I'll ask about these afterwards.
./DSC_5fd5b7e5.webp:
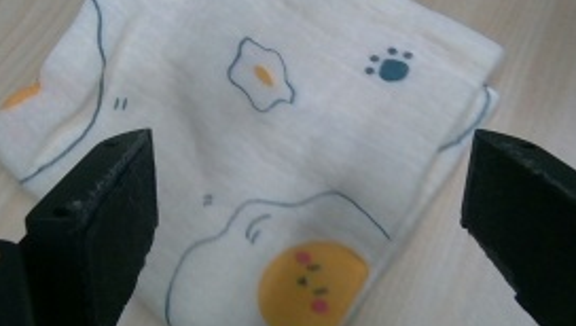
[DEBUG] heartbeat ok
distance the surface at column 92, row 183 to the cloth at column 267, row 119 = 0.102 m
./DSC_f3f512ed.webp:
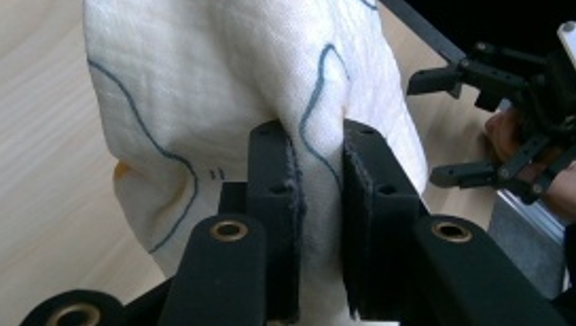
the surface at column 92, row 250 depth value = 0.246 m
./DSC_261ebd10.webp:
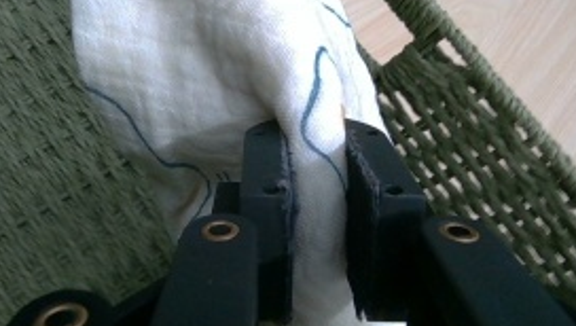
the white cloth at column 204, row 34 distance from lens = 0.105 m
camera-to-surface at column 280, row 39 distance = 0.095 m
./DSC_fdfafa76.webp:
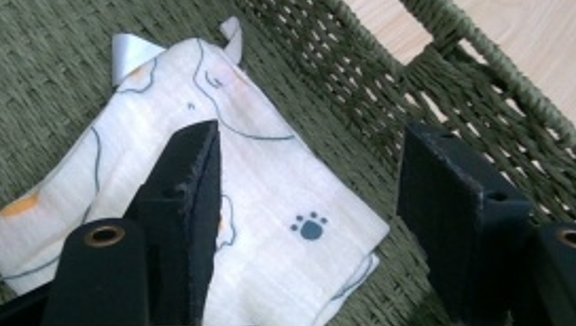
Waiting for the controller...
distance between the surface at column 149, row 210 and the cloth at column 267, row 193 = 0.162 m
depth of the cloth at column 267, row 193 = 0.234 m
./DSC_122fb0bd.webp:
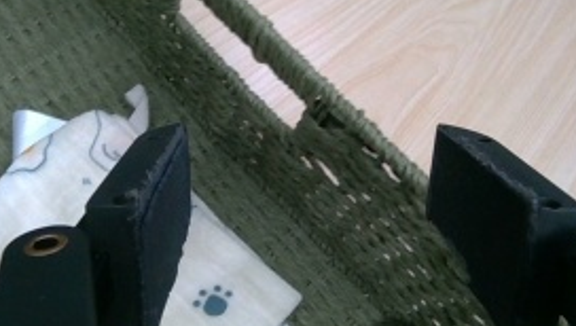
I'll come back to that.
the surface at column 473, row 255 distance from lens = 0.089 m
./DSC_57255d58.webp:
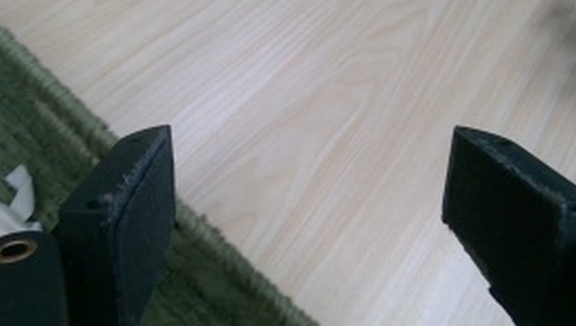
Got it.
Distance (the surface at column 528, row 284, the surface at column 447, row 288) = 0.228 m
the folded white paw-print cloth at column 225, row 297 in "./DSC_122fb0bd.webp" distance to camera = 0.225 m
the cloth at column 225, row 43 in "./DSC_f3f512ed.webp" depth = 0.104 m
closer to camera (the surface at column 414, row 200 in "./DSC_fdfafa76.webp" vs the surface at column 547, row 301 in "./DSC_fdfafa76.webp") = The surface at column 547, row 301 in "./DSC_fdfafa76.webp"
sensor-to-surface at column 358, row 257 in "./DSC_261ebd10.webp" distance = 0.088 m
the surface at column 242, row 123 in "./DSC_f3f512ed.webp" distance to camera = 0.112 m
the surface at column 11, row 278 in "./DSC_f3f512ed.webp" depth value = 0.223 m
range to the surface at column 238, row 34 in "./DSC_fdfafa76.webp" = 0.259 m
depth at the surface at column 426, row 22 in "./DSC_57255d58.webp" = 0.385 m
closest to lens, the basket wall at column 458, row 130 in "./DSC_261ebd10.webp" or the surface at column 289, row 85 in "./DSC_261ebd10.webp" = The surface at column 289, row 85 in "./DSC_261ebd10.webp"
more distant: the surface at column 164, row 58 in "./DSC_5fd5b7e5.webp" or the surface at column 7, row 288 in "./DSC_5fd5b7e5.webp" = The surface at column 164, row 58 in "./DSC_5fd5b7e5.webp"
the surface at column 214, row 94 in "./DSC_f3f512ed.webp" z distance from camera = 0.110 m
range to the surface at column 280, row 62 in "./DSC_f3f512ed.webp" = 0.095 m
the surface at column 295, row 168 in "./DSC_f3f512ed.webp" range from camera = 0.091 m
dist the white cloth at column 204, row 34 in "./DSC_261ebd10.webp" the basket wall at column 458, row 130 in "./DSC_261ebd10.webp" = 0.137 m
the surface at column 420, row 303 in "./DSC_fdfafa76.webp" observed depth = 0.255 m
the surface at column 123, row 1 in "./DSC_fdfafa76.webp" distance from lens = 0.261 m
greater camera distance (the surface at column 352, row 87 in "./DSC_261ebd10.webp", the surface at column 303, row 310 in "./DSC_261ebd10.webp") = The surface at column 352, row 87 in "./DSC_261ebd10.webp"
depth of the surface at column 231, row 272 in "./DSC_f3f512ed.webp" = 0.064 m
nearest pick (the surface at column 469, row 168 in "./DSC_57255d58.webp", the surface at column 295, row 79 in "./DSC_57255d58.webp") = The surface at column 469, row 168 in "./DSC_57255d58.webp"
